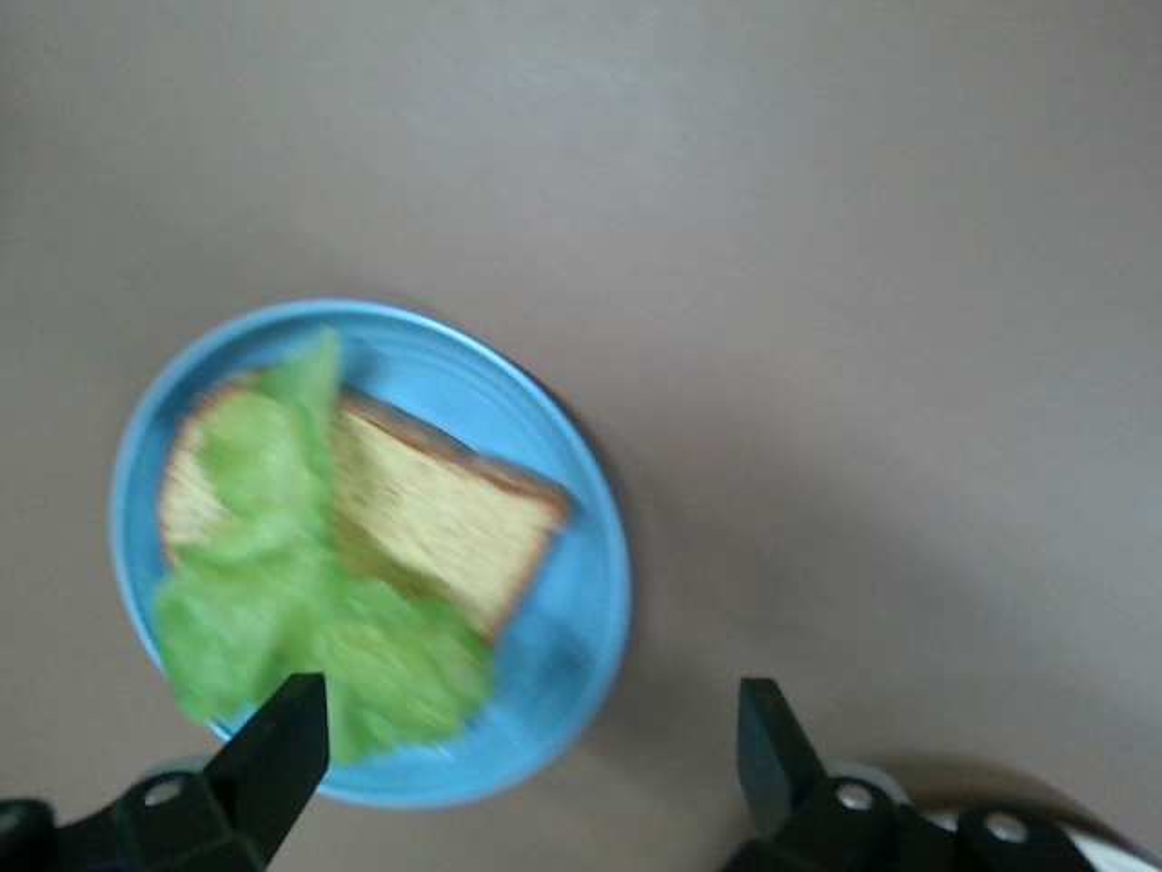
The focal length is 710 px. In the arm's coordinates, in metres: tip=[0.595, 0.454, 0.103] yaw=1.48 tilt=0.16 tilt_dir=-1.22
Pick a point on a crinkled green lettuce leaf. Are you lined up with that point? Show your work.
Crinkled green lettuce leaf: at (260, 607)
Where the gripper would land: (591, 553)
Offset right in the image ≈ -0.114 m
Offset up in the image ≈ -0.013 m
Image right, in the arm's axes = (cos(yaw), sin(yaw)) = (cos(1.48), sin(1.48)) = (0.091, 0.996)
Image up, in the arm's axes = (-sin(yaw), cos(yaw)) = (-0.996, 0.091)
Move = offset right × image right + offset up × image up = -0.114 × (0.091, 0.996) + (-0.013) × (-0.996, 0.091) = (0.003, -0.115) m
Target = tip + move = (0.595, 0.454) + (0.003, -0.115) = (0.598, 0.339) m
Length of the move = √(0.003² + (-0.115)²) = 0.115 m
Lined up (within 0.02 m)? 0.115 ≥ 0.02, so no
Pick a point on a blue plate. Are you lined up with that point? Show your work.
Blue plate: at (558, 649)
Where the gripper would land: (591, 553)
Offset right in the image ≈ -0.013 m
Offset up in the image ≈ -0.039 m
Image right, in the arm's axes = (cos(yaw), sin(yaw)) = (cos(1.48), sin(1.48)) = (0.091, 0.996)
Image up, in the arm's axes = (-sin(yaw), cos(yaw)) = (-0.996, 0.091)
Move = offset right × image right + offset up × image up = -0.013 × (0.091, 0.996) + (-0.039) × (-0.996, 0.091) = (0.038, -0.016) m
Target = tip + move = (0.595, 0.454) + (0.038, -0.016) = (0.633, 0.438) m
Length of the move = √(0.038² + (-0.016)²) = 0.041 m
Lined up (within 0.02 m)? 0.041 ≥ 0.02, so no
